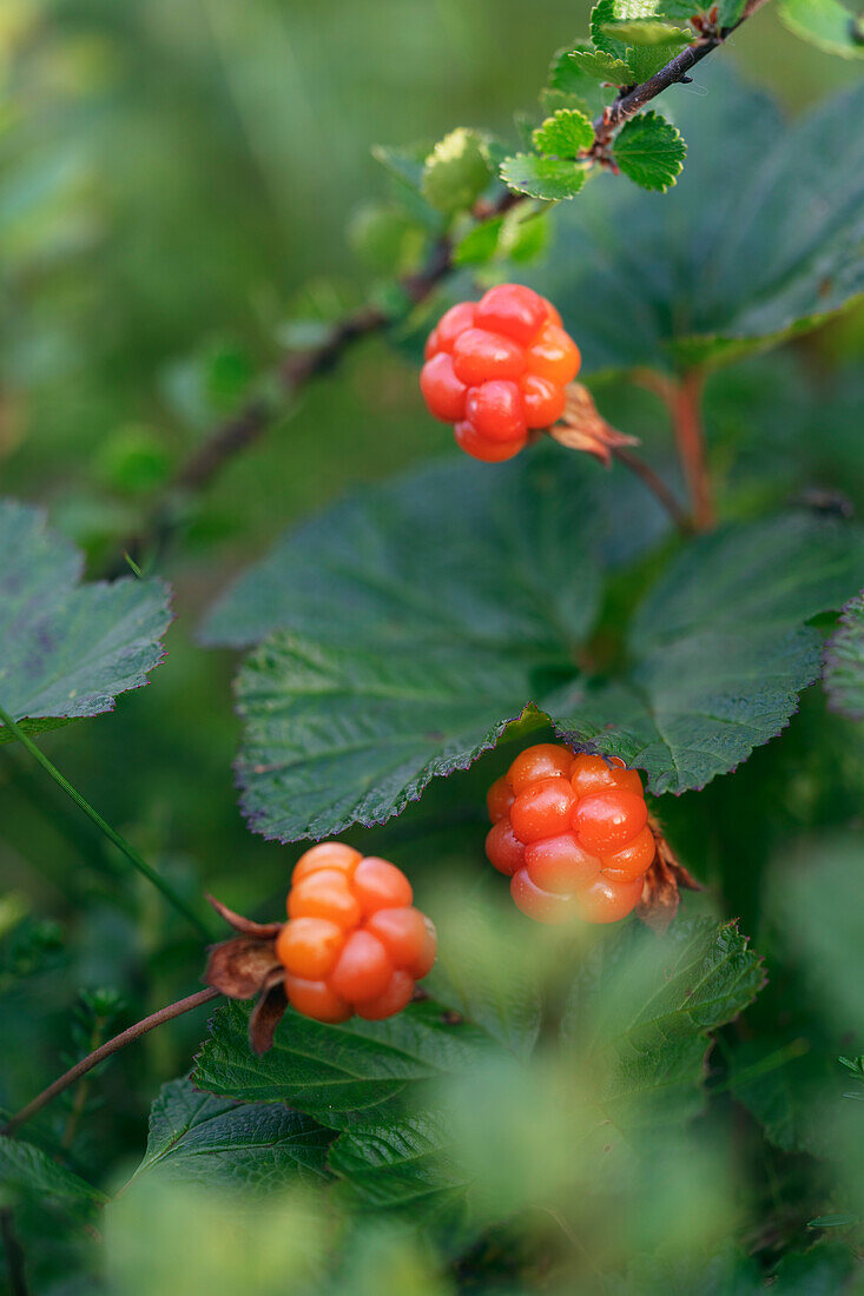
Measured from the camera, the large textured leaf located at (340, 1060) is fourteen centimetres away.
The depth of the berry cluster segment located at (569, 834) is fourteen centimetres.
